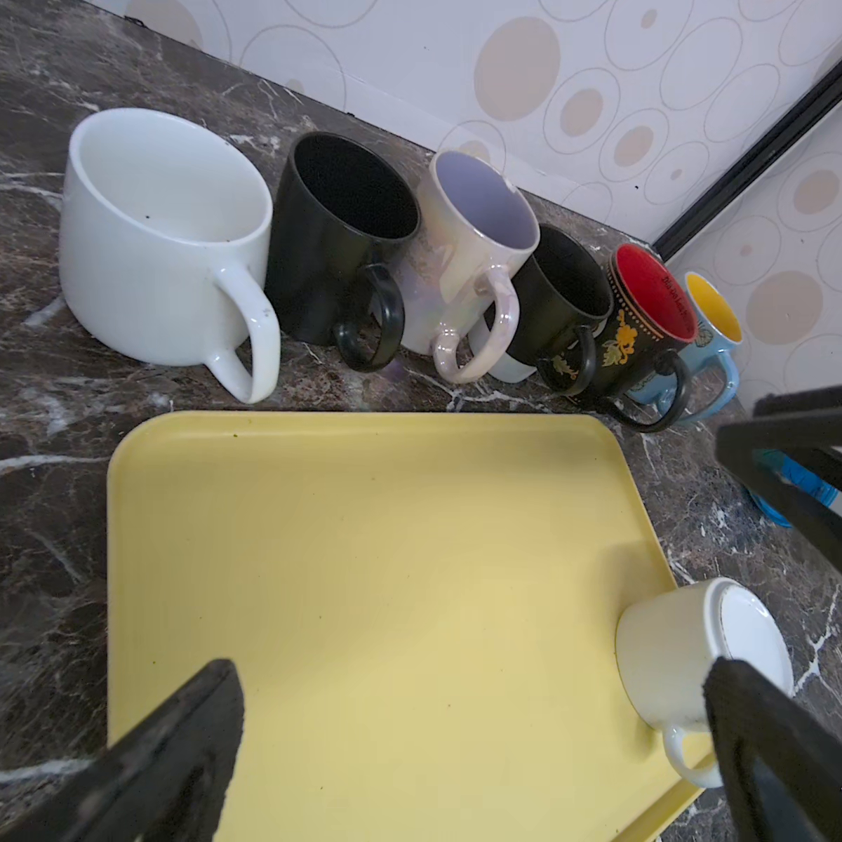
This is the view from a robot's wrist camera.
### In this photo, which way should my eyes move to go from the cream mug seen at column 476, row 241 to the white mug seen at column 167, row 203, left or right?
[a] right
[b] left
[b]

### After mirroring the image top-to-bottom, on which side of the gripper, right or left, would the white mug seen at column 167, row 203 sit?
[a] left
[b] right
[a]

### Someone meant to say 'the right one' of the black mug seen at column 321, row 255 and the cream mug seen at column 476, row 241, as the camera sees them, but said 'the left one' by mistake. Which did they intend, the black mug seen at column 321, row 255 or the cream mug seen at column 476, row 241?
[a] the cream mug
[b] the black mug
[a]

